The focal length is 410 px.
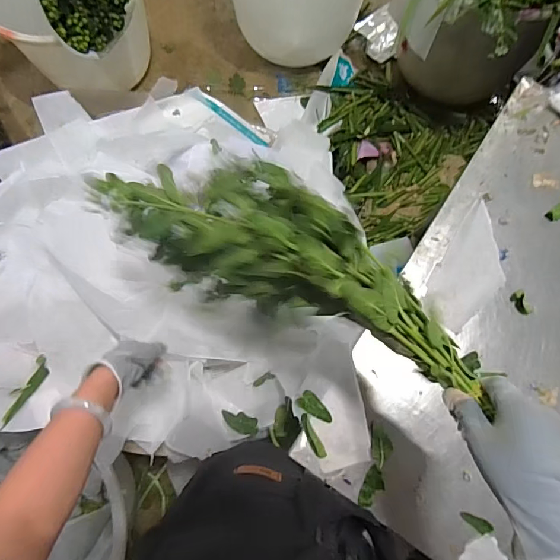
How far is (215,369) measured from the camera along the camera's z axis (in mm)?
801

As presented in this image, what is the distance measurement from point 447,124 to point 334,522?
1583 mm

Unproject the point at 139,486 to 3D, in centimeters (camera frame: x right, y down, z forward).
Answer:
(-43.1, 63.5, 126.2)

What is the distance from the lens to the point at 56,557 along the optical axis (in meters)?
0.92

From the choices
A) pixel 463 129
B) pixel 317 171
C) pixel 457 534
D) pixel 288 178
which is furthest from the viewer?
pixel 463 129

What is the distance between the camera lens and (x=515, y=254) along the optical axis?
0.67 meters

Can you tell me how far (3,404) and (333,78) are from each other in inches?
61.50

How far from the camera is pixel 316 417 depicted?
1.979ft

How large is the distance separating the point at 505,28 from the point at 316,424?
118.2cm

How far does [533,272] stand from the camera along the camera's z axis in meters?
0.67

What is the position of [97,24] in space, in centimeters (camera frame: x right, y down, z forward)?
(-48.6, -68.2, 109.5)

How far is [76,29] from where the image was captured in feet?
3.49

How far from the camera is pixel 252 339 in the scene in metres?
0.76

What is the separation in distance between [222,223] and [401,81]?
1499mm

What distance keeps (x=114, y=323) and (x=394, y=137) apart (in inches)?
51.78

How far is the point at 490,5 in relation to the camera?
1.13 m

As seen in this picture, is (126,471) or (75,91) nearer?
(126,471)

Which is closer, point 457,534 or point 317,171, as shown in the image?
point 457,534

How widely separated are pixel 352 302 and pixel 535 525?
223 millimetres

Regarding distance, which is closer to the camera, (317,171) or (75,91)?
(317,171)

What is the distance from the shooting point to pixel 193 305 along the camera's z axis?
2.464ft

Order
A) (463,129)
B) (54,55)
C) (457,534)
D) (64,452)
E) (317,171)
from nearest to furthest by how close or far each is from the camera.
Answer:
(64,452)
(457,534)
(317,171)
(54,55)
(463,129)

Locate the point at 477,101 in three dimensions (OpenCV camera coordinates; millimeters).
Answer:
(745, -675, 1551)
